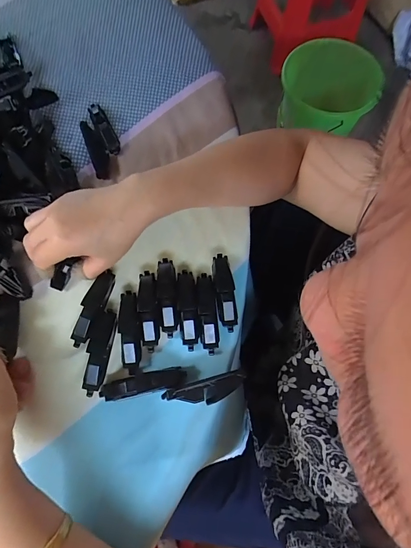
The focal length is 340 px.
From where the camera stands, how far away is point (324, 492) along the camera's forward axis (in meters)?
0.257

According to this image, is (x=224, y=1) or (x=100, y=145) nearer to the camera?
(x=100, y=145)

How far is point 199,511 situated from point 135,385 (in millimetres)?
353

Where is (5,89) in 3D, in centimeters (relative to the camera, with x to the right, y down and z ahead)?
(-24.0, -22.1, 40.6)

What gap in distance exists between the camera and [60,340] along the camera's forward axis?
336 millimetres

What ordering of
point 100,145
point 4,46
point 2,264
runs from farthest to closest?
point 4,46 → point 100,145 → point 2,264

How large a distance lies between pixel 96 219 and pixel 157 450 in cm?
21.6

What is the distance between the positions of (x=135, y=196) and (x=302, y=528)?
0.295 m

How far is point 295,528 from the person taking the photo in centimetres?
24.7

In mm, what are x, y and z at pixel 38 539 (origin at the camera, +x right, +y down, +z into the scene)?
(-117, 186, 237)

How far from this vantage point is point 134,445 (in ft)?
1.011

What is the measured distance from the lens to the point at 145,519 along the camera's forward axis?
294 millimetres

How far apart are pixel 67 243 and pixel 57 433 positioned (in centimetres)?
17.3

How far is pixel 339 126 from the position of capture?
3.676 feet

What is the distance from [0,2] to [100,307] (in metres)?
0.516

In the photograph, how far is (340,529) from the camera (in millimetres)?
242

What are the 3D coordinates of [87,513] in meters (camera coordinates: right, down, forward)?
(-0.100, 0.203, 0.287)

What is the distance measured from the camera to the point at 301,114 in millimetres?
1124

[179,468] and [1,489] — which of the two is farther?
[179,468]

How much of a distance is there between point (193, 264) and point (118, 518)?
243 millimetres

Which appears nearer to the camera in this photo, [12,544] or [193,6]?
[12,544]

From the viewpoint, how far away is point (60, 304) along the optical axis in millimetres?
347

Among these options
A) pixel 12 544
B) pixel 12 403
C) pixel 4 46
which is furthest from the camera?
pixel 4 46
